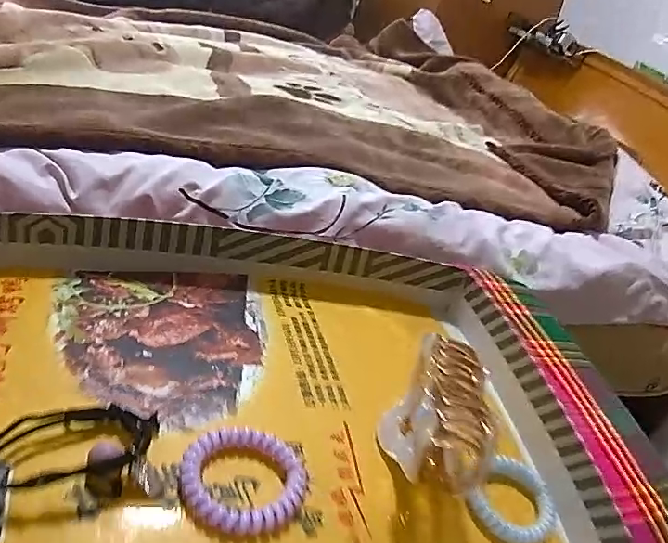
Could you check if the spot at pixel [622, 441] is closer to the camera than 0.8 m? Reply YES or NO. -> YES
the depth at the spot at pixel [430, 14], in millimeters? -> 2034 mm
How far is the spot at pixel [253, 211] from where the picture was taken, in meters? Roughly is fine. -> 0.62 m
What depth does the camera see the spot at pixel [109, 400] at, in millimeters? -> 235 mm
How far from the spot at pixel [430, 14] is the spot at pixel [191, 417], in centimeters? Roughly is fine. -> 214 cm
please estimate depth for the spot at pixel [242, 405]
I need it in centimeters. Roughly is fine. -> 26 cm
